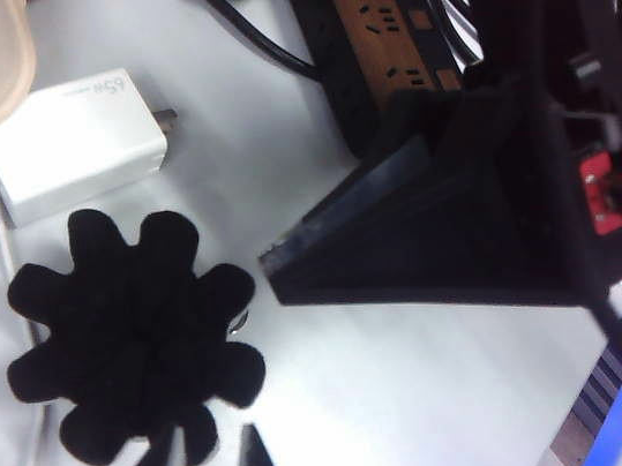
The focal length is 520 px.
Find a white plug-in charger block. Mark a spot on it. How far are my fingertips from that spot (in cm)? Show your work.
Where the fingertips would meet: pixel (211, 432), depth ≈ 9.5 cm
White plug-in charger block: pixel (84, 137), depth ≈ 21.3 cm
Ahead = object depth - fingertip depth = 21.3 - 9.5 = 11.8 cm
Right of the fingertips ≈ -6.3 cm
Down from the fingertips ≈ -7.2 cm
Distance = √(ahead² + right² + down²) = √(11.8² + (-6.3)² + (-7.2)²) = 15.2 cm
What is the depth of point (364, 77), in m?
0.272
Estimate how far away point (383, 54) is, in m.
0.282
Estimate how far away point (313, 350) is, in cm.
24.8
